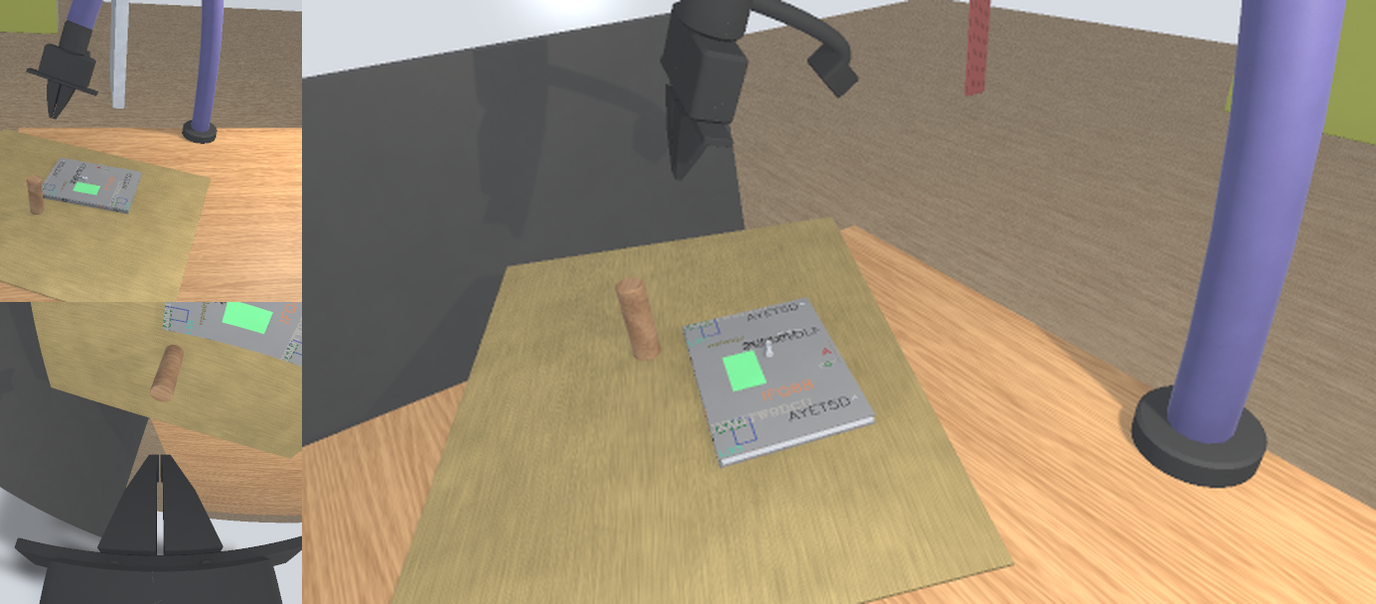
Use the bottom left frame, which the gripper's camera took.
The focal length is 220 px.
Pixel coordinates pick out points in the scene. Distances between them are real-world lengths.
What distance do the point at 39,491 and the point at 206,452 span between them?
0.46m

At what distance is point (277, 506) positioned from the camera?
71.3 centimetres

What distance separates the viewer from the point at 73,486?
725 mm

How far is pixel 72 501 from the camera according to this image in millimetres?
725

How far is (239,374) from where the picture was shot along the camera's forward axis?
0.895 ft

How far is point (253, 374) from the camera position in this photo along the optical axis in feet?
0.87

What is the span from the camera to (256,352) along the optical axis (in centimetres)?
23.2

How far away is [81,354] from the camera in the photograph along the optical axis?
314 millimetres

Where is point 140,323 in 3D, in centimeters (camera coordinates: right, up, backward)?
(-1.4, 15.8, -24.1)

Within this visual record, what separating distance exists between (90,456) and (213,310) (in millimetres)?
691

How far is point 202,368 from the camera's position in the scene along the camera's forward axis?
0.925 ft

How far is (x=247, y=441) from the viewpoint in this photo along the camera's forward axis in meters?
0.41

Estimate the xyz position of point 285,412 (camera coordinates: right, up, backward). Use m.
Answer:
(0.216, 0.057, -0.309)

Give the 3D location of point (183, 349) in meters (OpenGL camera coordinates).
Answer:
(0.041, 0.132, -0.261)
